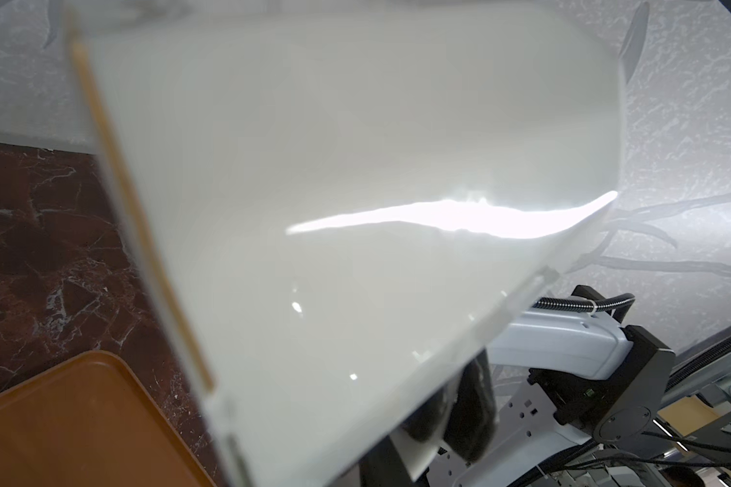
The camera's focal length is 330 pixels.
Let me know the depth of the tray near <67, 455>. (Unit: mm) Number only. 288
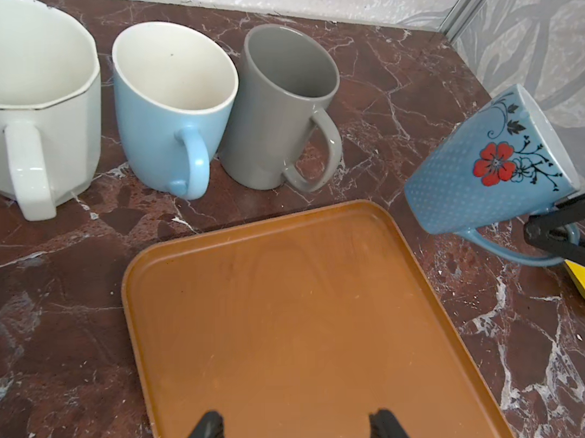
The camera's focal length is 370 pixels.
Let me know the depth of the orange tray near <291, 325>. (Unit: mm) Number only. 299
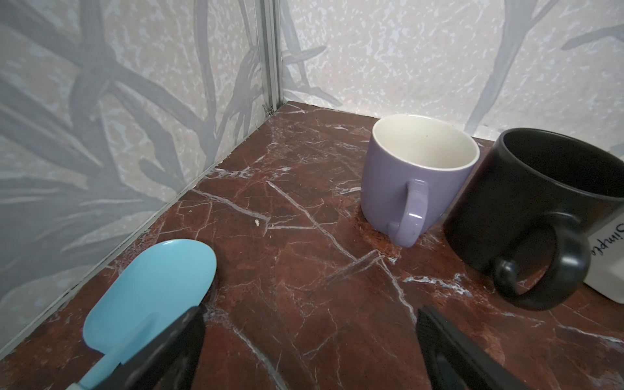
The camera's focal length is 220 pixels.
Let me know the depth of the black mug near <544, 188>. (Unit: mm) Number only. 139
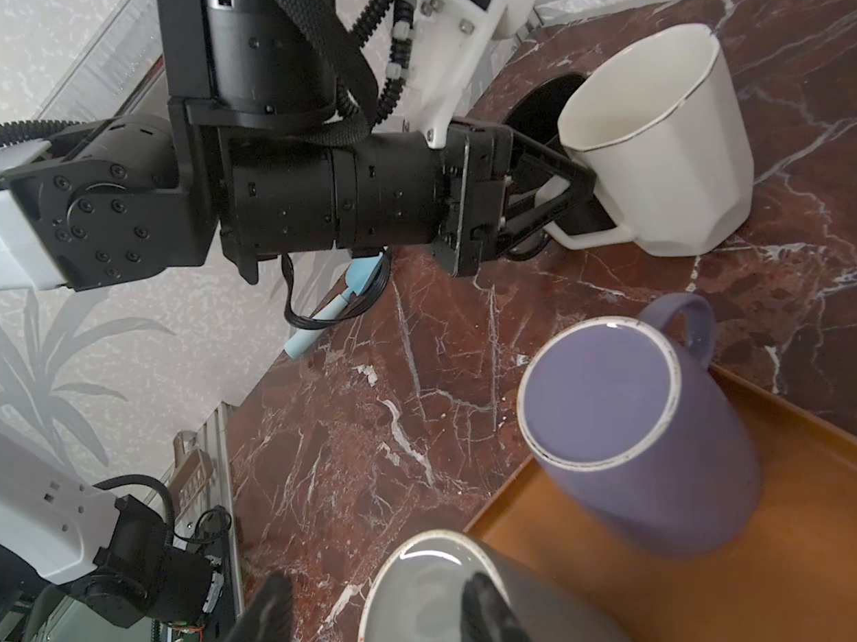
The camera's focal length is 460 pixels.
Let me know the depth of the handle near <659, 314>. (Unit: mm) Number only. 229
